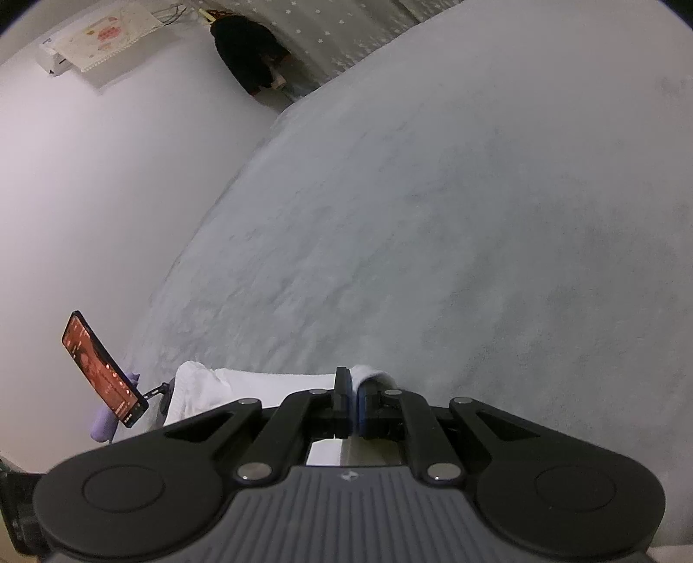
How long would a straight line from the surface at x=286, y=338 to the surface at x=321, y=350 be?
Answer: Around 48mm
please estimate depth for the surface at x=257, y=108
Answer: Around 2164mm
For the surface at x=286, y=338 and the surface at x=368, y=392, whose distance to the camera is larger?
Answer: The surface at x=286, y=338
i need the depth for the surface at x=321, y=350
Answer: Around 199mm
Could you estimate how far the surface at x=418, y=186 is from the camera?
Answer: Around 225mm
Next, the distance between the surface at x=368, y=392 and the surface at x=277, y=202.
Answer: Around 445mm
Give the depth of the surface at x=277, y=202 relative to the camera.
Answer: Around 490mm
